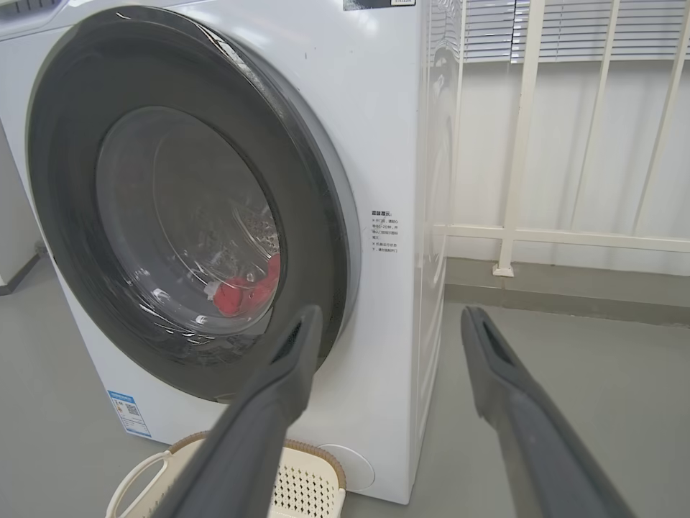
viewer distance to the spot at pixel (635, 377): 75.6 cm
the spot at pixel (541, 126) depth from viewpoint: 102.9 cm
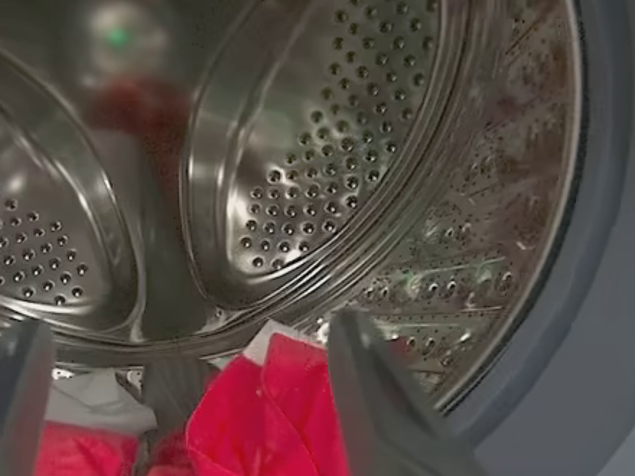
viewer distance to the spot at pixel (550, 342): 24.5 cm
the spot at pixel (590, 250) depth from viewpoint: 22.8 cm
